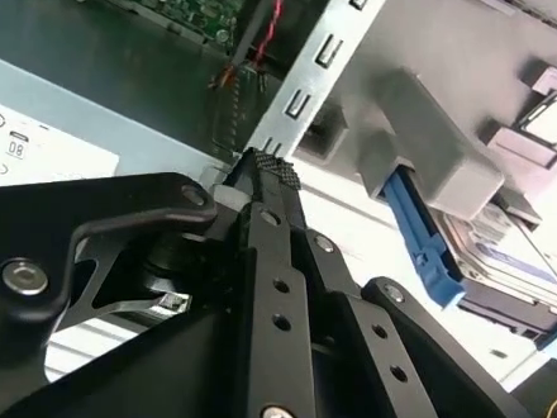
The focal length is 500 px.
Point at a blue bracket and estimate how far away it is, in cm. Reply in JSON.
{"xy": [425, 245], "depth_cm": 28.1}
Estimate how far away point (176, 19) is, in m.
0.321
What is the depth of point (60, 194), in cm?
9.2
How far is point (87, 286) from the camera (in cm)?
9.4
